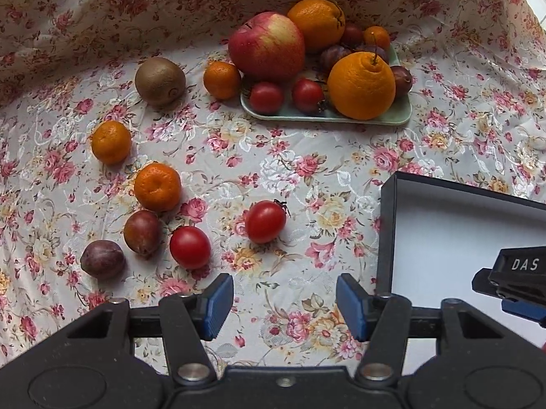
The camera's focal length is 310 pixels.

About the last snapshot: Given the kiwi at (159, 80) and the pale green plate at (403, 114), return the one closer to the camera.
The kiwi
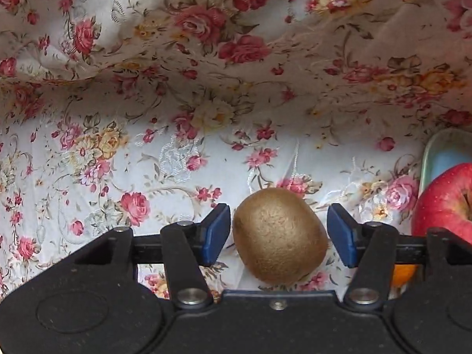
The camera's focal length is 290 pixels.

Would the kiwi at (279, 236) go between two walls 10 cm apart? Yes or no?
Yes
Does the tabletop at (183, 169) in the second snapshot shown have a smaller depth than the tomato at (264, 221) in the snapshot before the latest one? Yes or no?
Yes
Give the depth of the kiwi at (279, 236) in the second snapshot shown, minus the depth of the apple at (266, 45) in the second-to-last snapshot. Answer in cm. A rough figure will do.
-11 cm
